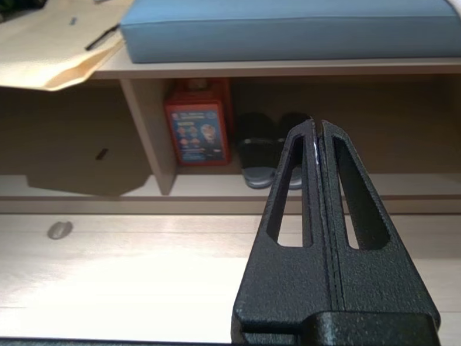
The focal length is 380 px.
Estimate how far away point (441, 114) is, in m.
1.135
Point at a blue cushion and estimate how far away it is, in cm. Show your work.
Position in the image: (327, 9)
Endpoints: (130, 8), (447, 2)
Span in pixels = sqrt((447 - 130)^2 + (8 - 2)^2) = 317 px
Actual span ≈ 56.7 cm
Depth = focal length * actual span / span in pixels = 380 * 56.7 / 317 = 68.0 cm
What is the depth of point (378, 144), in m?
1.051
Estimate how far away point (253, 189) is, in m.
0.942
